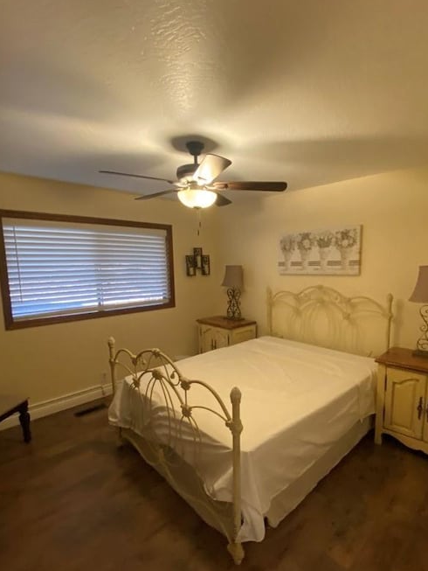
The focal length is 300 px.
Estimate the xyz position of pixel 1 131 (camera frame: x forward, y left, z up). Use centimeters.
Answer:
(216, 136, 97)

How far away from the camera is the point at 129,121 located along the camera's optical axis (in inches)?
77.5

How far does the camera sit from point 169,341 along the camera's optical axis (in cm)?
422

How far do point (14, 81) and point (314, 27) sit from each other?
4.53 feet

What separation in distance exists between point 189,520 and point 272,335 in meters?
2.49

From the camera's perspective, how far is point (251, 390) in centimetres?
219

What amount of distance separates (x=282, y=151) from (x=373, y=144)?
2.16ft

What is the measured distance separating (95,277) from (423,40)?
336 centimetres

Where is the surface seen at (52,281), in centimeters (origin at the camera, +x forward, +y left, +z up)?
(334, 168, 2)

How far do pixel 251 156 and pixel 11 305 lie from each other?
2651mm

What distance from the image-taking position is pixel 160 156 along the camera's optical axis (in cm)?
255

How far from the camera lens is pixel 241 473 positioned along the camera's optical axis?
147cm

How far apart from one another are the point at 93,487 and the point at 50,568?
1.94 ft

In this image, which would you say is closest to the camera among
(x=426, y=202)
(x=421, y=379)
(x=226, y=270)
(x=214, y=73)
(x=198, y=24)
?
(x=198, y=24)

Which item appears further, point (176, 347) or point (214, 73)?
point (176, 347)

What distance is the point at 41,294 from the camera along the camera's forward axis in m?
3.29

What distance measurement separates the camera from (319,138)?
217 cm

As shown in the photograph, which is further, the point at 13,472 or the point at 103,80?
the point at 13,472

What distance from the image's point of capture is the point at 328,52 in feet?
4.34

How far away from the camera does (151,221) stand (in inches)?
158

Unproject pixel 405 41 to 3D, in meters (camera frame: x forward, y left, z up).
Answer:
(1.24, -0.77, 0.96)

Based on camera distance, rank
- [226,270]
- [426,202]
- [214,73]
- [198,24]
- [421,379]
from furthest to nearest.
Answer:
[226,270], [426,202], [421,379], [214,73], [198,24]

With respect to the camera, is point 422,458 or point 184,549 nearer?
point 184,549
